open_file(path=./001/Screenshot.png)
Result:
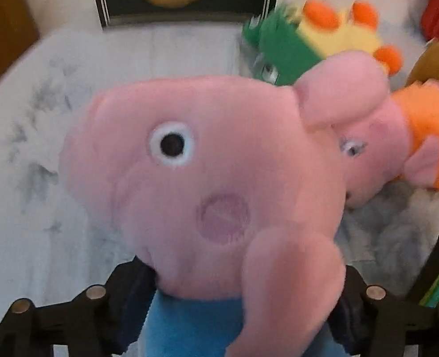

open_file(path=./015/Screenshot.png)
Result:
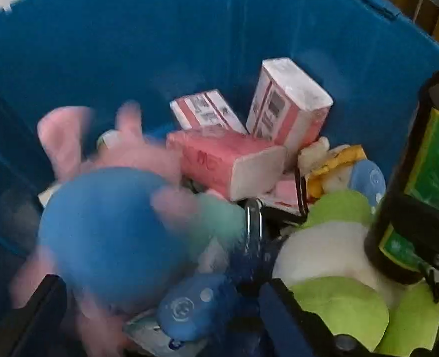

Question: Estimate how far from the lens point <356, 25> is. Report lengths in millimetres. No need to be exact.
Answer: 255

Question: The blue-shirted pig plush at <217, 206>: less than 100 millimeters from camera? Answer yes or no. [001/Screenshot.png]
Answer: yes

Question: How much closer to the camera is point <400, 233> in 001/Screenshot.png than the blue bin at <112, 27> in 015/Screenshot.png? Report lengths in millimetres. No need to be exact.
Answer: 109

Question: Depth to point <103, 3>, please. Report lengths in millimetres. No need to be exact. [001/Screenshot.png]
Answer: 324

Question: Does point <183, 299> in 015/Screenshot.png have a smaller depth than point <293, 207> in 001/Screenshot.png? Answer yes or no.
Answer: no

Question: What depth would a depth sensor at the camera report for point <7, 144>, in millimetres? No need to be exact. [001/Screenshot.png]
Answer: 264

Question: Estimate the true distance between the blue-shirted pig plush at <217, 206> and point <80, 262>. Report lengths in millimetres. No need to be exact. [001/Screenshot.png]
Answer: 194

